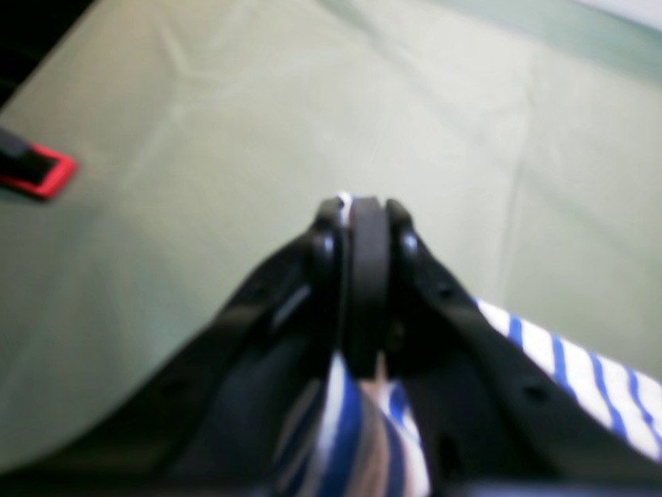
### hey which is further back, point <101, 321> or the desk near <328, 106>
the desk near <328, 106>

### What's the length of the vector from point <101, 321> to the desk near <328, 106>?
202 millimeters

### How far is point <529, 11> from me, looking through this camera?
378 millimeters

